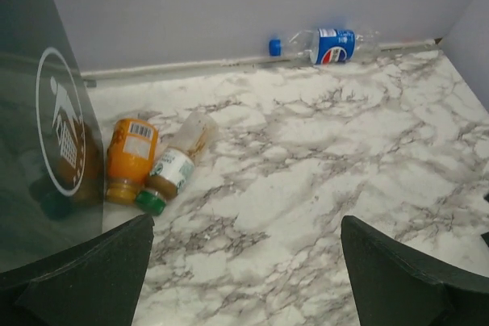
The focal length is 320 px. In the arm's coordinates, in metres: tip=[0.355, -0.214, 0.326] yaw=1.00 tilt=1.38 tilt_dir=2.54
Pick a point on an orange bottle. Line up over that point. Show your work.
Orange bottle: pixel (131, 148)
Spot straight below the gripper: (214, 309)
Gap right in the image ≈ -0.131 m
Gap up in the image ≈ 0.198 m
Image right, in the arm's axes = (cos(yaw), sin(yaw)) = (cos(1.00), sin(1.00)) = (0.540, 0.841)
Image up, in the arm's axes = (-sin(yaw), cos(yaw)) = (-0.841, 0.540)
Move = gap right × image right + gap up × image up = -0.131 × (0.540, 0.841) + 0.198 × (-0.841, 0.540) = (-0.237, -0.003) m
Target = tip + move = (0.355, -0.214) + (-0.237, -0.003) = (0.118, -0.217) m
Length of the move = √((-0.237)² + (-0.003)²) = 0.237 m
Lined up already (within 0.02 m)? 0.237 ≥ 0.02, so no
